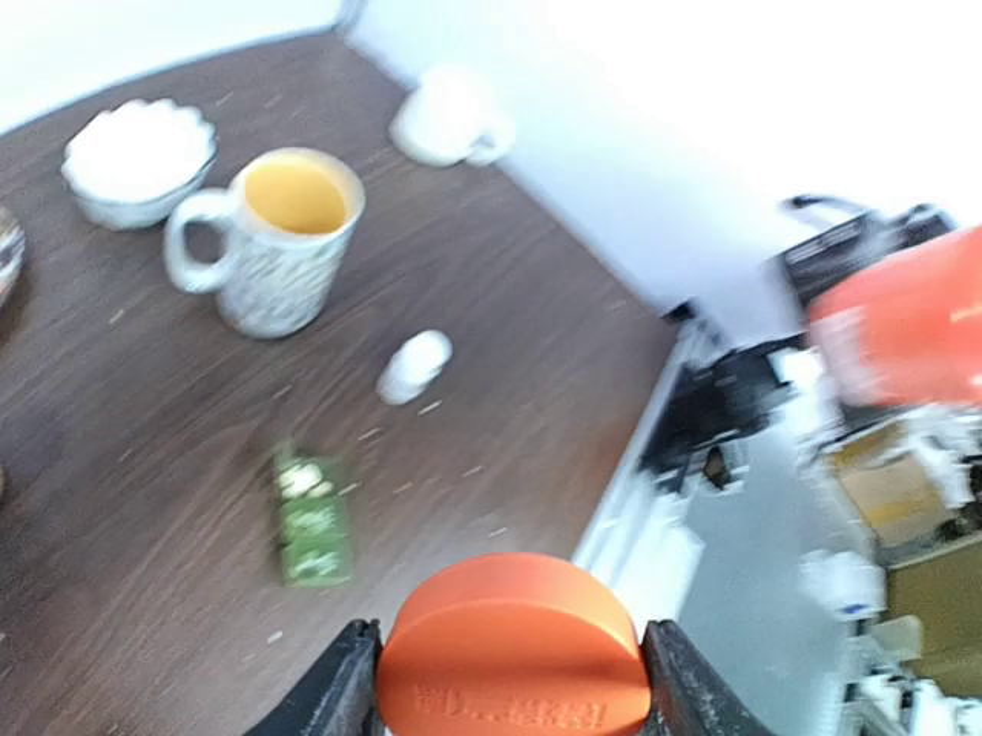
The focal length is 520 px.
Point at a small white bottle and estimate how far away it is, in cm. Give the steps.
Location: (424, 353)
Opposite edges: (396, 352), (430, 382)
Size in pixels = √((430 - 396)² + (382 - 352)²) = 45 px
Real size ≈ 3.6 cm
Depth = focal length × real size / size in pixels = 520 × 3.6 / 45 = 41.6 cm
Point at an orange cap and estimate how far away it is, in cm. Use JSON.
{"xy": [510, 644], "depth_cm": 7.7}
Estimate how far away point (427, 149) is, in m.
0.570
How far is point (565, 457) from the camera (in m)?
0.486
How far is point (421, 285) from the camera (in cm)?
49.5
